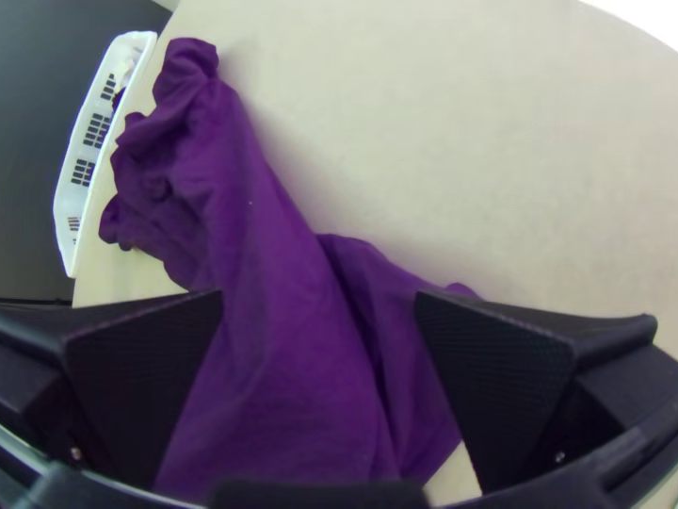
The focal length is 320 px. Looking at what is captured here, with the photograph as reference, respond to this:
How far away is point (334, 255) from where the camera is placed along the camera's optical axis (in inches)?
7.68

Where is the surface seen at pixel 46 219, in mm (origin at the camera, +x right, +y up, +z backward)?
(-897, 75, -687)

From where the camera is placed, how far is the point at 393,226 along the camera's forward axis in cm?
23.1

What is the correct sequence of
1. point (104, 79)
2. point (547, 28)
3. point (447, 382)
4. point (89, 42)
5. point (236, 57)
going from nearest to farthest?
point (447, 382), point (547, 28), point (236, 57), point (104, 79), point (89, 42)

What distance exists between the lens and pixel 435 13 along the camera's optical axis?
8.30 inches

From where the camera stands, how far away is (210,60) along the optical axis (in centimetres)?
28.4

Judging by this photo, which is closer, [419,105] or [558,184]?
[558,184]

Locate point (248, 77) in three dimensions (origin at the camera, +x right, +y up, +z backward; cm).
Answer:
(-9.9, 19.1, -30.5)

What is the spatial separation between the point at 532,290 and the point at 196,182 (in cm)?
27.2

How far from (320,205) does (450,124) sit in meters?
0.120

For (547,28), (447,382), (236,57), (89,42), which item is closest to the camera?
(447,382)

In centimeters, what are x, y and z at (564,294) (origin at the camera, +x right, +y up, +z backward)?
(14.8, -3.1, -17.5)

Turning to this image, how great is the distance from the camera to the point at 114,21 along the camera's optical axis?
0.868 m

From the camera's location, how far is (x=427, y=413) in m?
0.185

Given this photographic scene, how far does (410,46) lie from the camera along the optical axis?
22.3 cm

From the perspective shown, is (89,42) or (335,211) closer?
(335,211)

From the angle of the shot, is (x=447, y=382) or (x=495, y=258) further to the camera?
(x=495, y=258)

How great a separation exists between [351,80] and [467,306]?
235 mm

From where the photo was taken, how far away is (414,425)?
18.4 centimetres

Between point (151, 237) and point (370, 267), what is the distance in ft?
0.918

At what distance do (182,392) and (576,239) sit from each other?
22.5 centimetres

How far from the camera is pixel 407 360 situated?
0.178 m

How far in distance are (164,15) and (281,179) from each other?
58.40 inches
